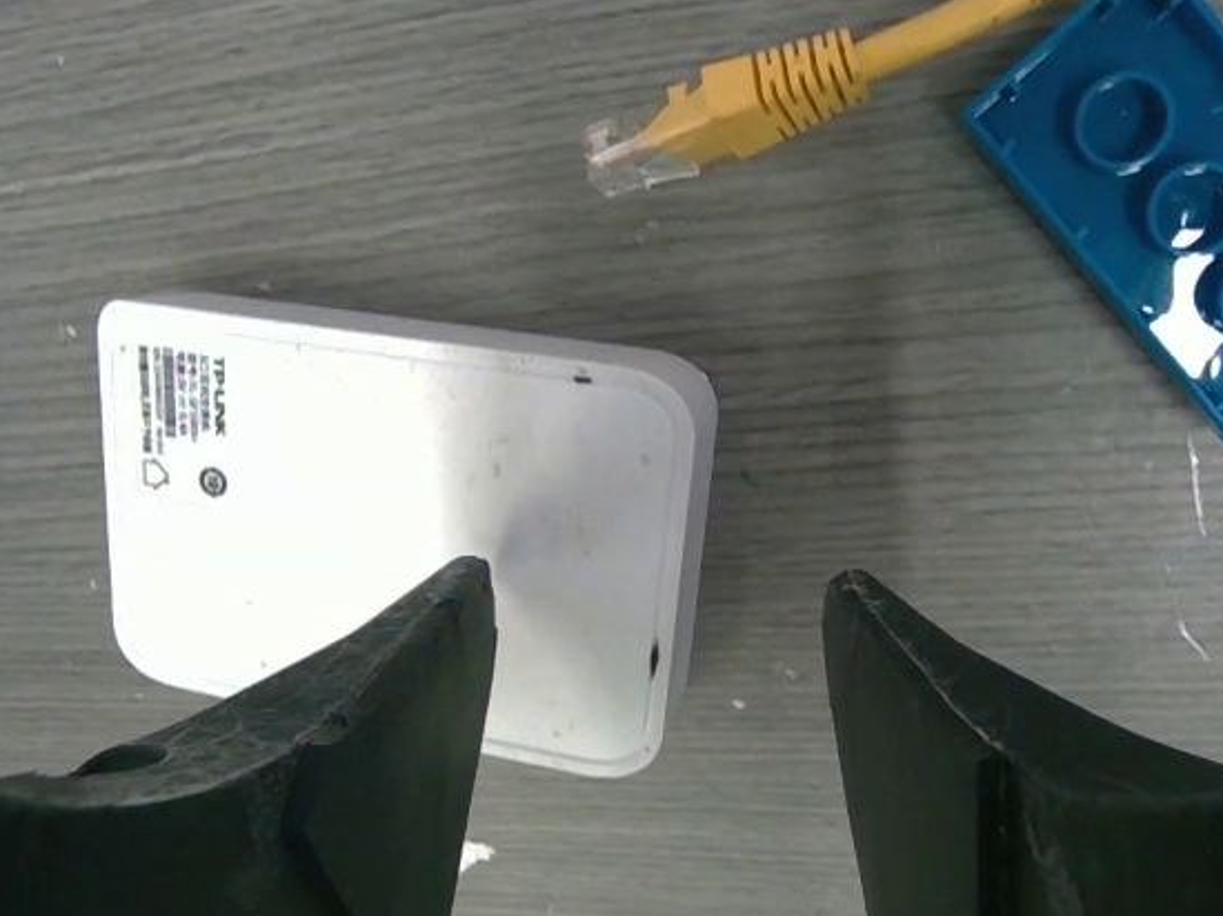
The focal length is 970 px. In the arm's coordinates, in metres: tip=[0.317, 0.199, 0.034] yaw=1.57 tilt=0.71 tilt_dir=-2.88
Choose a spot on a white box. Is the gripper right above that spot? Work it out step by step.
White box: pixel (343, 450)
Spot straight below the gripper: (656, 591)
Error right in the picture ~ -0.051 m
Error up in the picture ~ 0.020 m
Picture right, in the arm's axes = (cos(yaw), sin(yaw)) = (cos(1.57), sin(1.57)) = (0.001, 1.000)
Picture up, in the arm's axes = (-sin(yaw), cos(yaw)) = (-1.000, 0.001)
Move = error right * picture right + error up * picture up = -0.051 * (0.001, 1.000) + 0.020 * (-1.000, 0.001) = (-0.020, -0.051) m
Target = tip + move = (0.317, 0.199) + (-0.020, -0.051) = (0.297, 0.148) m
Distance to move = sqrt((-0.020)**2 + (-0.051)**2) = 0.055 m
Lined up (within 0.02 m)? 0.055 >= 0.02, so no
